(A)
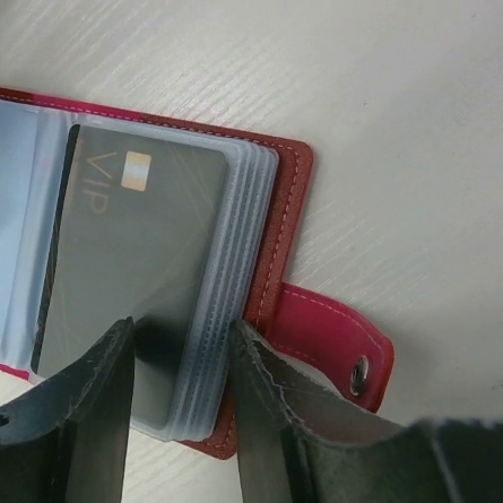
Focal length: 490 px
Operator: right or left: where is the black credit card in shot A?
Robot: Left.
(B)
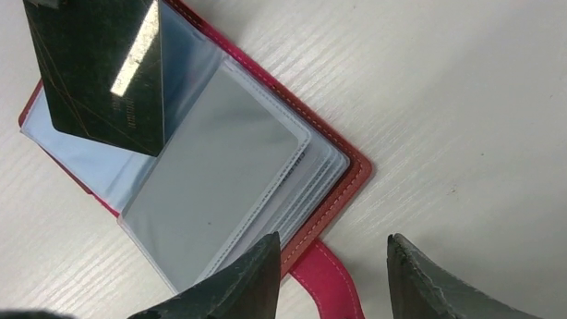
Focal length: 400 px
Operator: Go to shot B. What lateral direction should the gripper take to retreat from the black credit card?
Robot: Right.
